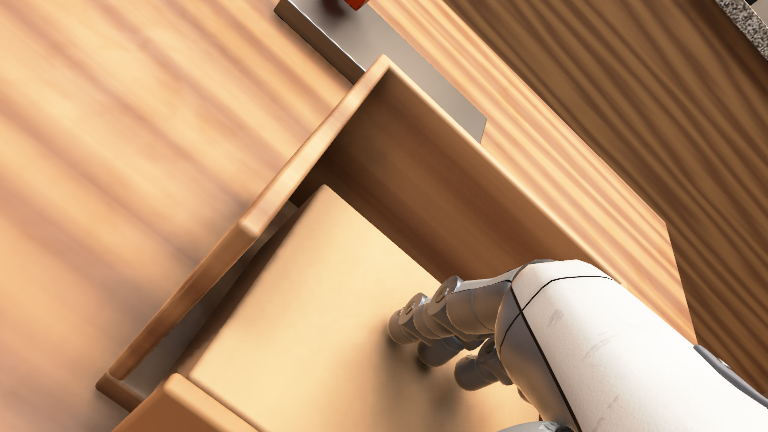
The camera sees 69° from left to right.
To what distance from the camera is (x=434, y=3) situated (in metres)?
0.761

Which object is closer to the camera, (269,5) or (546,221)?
(546,221)

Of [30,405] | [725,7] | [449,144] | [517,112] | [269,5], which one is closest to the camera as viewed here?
[30,405]

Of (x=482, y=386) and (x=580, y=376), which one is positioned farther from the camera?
(x=482, y=386)

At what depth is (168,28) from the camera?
36.9cm

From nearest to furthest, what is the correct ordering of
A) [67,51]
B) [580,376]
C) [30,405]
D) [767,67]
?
[580,376], [30,405], [67,51], [767,67]

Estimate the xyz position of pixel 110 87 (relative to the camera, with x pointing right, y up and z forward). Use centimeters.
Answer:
(-15.1, 7.1, 30.8)

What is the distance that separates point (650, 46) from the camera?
5.558 feet

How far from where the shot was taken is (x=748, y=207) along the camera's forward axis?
6.181ft

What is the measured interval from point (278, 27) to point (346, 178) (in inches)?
8.46

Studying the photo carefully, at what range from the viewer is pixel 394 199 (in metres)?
0.306

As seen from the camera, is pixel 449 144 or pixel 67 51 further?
pixel 67 51

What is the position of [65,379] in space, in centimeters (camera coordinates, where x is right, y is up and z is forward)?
(-12.1, -6.2, 21.3)

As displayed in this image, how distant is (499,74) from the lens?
2.523ft

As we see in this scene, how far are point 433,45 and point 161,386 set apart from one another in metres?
0.582

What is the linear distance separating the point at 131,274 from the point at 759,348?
253.1 centimetres

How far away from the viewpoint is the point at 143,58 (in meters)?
0.338

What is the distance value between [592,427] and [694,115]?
6.440ft

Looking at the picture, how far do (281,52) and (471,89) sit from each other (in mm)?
292

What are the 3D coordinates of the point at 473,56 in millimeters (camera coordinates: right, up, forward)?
(119, 211, 741)

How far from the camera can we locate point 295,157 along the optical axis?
181 millimetres

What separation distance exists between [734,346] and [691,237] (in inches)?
21.92

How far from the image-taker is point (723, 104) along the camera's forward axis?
172.9 cm
